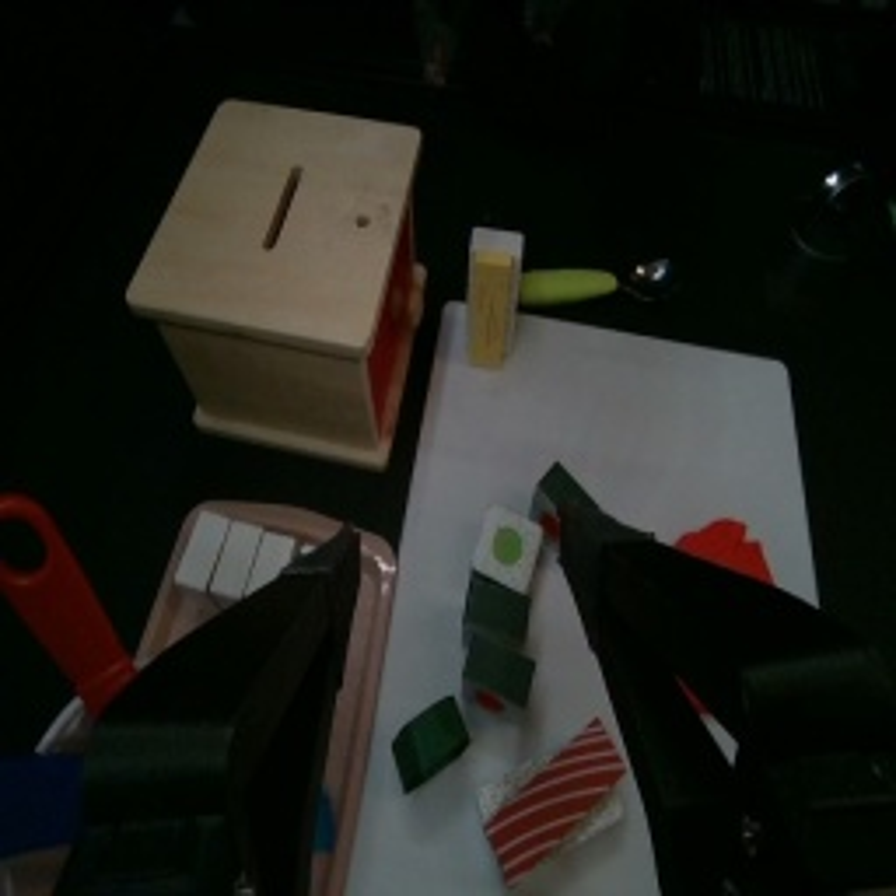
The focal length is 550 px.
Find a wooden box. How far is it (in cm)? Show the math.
Pixel: (281, 274)
Edge pixels: (148, 245), (422, 304)
Size in pixels = sqrt((422 - 148)^2 + (304 - 245)^2) = 280 px
True size ≈ 16.6 cm
Depth = focal length * true size / size in pixels = 550 * 16.6 / 280 = 32.6 cm
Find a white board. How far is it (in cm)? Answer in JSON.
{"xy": [670, 439], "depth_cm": 38.2}
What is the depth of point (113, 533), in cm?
36.1
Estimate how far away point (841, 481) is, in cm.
37.0
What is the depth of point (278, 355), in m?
0.319
